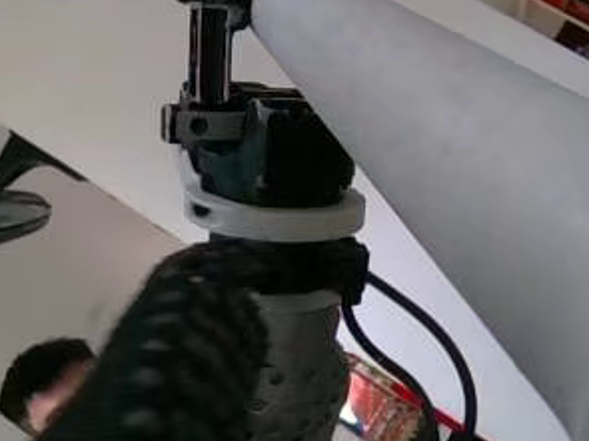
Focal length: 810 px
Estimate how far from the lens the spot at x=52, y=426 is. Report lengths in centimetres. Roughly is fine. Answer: 8 cm.
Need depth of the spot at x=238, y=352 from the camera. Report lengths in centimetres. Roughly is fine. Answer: 9 cm.
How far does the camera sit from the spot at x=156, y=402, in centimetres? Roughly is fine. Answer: 8 cm.
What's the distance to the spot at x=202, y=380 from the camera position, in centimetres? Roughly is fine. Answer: 8 cm.
